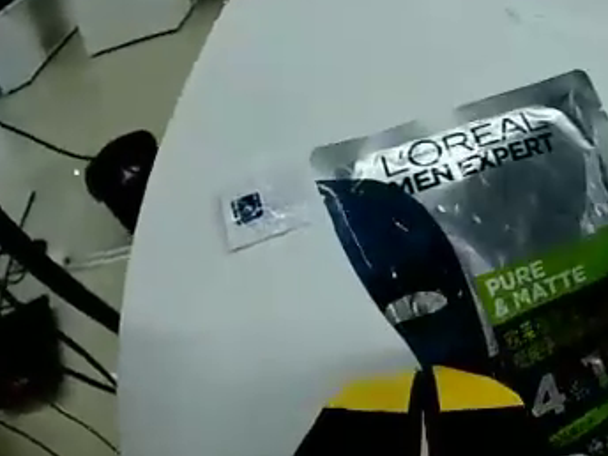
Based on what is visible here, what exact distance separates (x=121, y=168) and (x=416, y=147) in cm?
126.5

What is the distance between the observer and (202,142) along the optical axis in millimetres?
336

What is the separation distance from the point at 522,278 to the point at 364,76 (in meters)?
0.300

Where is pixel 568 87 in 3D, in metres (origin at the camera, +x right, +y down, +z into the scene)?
(0.100, -0.055, 0.111)

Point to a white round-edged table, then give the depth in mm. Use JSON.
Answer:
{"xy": [363, 50], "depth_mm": 387}

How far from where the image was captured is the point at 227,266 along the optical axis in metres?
0.257

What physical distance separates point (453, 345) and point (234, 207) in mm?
206

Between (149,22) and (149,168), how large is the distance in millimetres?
1677

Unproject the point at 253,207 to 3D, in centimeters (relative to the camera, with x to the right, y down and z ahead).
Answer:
(-3.8, -1.5, 28.1)

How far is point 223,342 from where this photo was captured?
0.742ft

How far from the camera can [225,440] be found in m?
0.191

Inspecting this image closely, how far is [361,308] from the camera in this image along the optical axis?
0.221 meters

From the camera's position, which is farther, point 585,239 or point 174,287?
point 174,287

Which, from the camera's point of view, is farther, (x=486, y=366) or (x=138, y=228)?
(x=138, y=228)

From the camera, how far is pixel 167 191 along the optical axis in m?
0.308

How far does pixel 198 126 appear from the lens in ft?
1.151

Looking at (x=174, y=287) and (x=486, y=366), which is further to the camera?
(x=174, y=287)

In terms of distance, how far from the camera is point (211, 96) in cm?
37.8
